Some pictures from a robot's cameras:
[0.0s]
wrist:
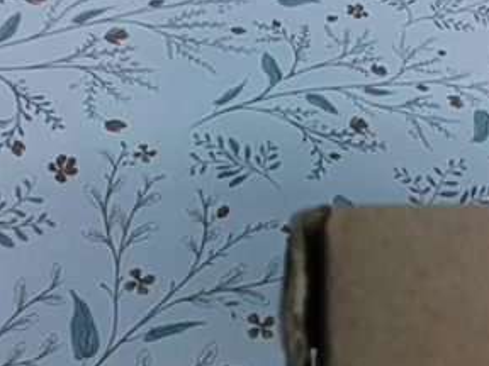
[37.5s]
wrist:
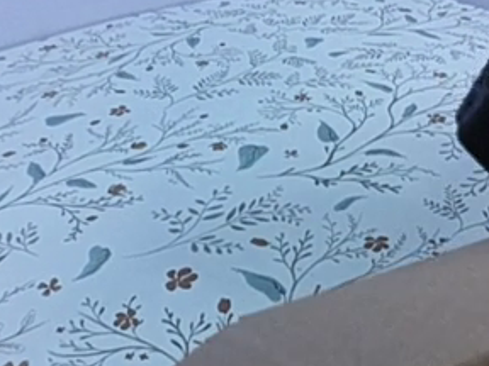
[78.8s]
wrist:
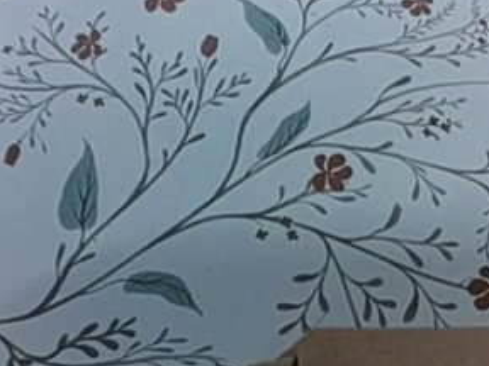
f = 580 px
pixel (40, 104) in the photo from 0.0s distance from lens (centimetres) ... 32.8
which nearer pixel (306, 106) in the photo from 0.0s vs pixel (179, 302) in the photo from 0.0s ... pixel (179, 302) in the photo from 0.0s
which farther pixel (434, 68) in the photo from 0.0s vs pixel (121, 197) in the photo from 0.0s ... pixel (434, 68) in the photo from 0.0s
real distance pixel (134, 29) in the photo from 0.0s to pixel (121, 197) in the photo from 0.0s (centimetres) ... 12.8
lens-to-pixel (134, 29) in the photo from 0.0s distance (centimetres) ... 36.9
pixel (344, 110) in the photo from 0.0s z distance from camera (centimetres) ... 35.0
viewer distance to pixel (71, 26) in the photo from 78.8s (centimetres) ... 21.5
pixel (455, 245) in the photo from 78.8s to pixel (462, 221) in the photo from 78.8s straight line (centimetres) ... 1.0
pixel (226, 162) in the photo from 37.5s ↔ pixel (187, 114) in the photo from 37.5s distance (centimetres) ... 7.5
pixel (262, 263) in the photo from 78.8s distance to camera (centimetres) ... 19.4
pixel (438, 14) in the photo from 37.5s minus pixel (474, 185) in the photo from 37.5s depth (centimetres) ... 30.4
